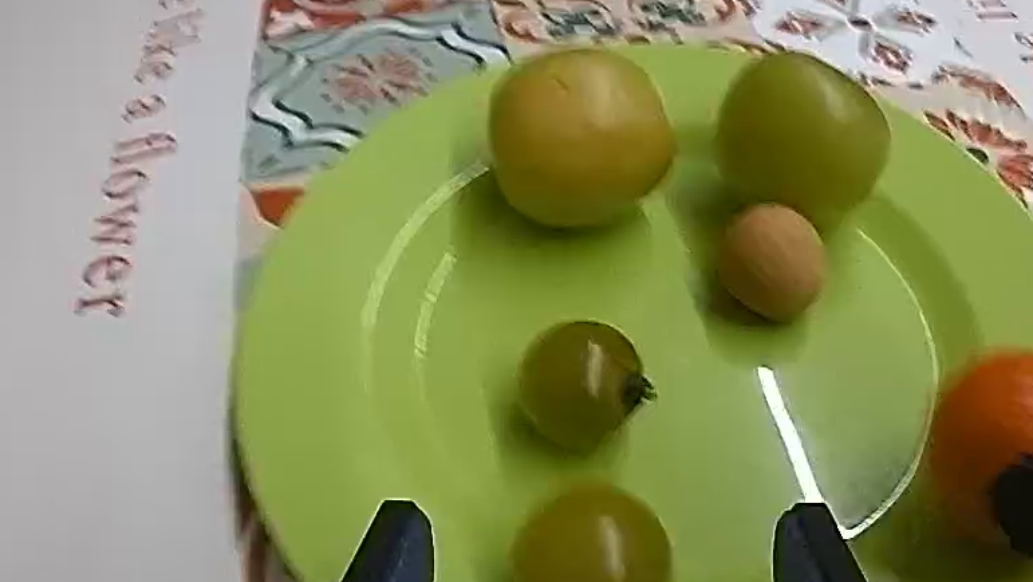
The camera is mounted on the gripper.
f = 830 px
Input: How wide is the small tan fruit @ column 772, row 259 from the gripper's point of view? A rough figure will do. Reply in plain English.
Output: Around 29 mm across.
Input: Which sits further from the lens, the orange @ column 1008, row 440 or the green plate @ column 345, row 326? Reply in plain English.
Output: The green plate lies farther out.
